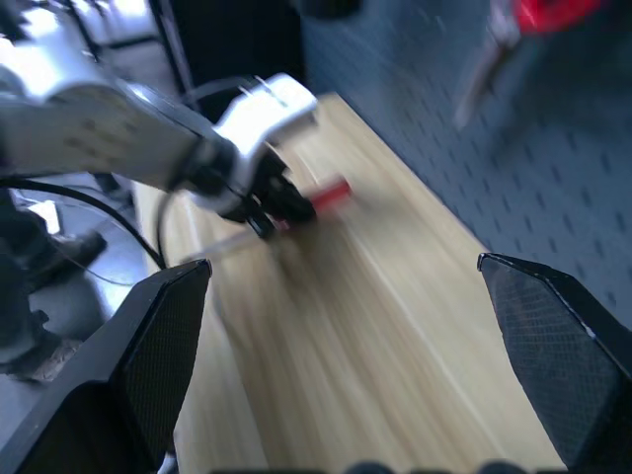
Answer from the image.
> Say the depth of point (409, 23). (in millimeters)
About 344 millimeters.
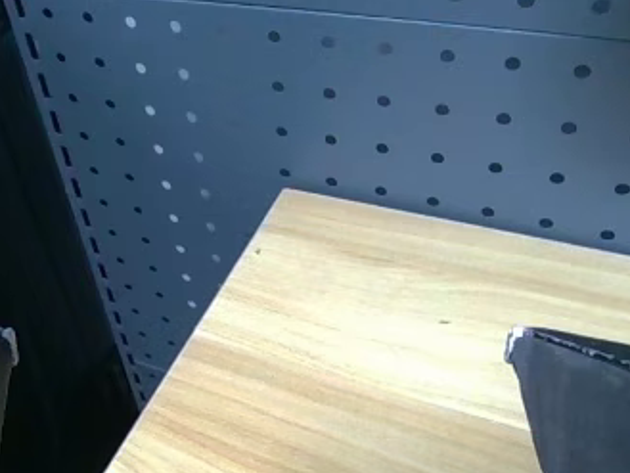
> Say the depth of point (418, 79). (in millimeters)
About 330 millimeters.
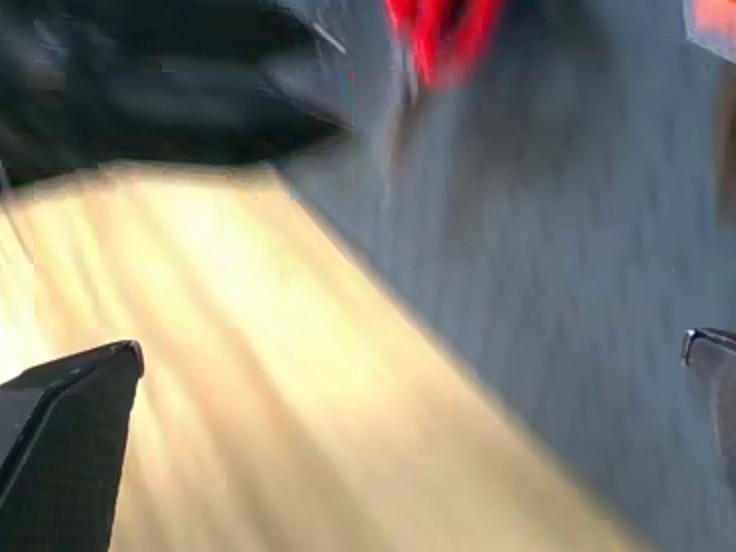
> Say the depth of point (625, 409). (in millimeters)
About 352 millimeters.
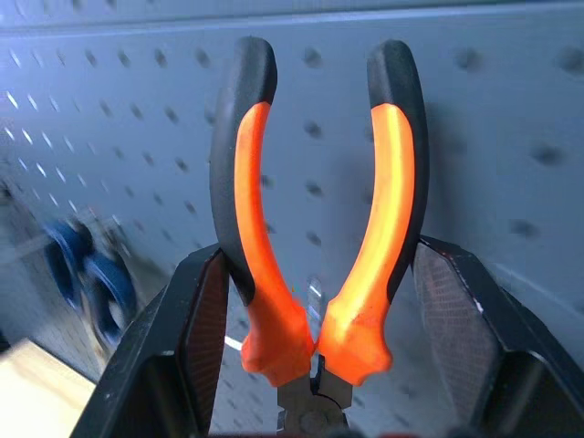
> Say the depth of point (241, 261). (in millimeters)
About 83 millimeters.
